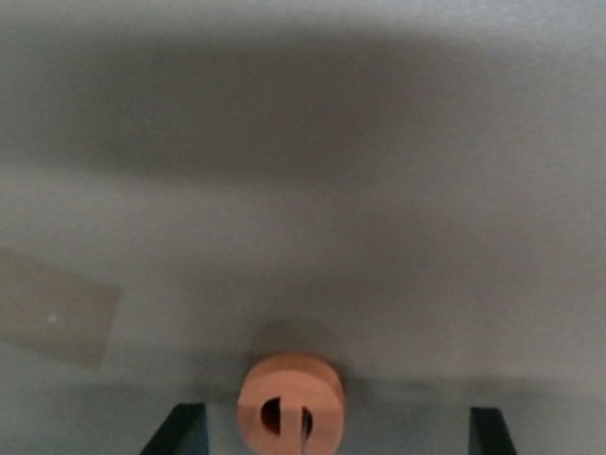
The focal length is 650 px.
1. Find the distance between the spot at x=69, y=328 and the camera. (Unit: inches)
6.4
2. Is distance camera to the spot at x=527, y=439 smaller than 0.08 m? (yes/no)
No.
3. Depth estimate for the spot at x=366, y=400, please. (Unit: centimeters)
16.1
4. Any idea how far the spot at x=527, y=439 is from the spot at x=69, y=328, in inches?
4.5
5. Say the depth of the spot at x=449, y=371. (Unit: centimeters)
15.7
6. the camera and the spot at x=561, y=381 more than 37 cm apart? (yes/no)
No.
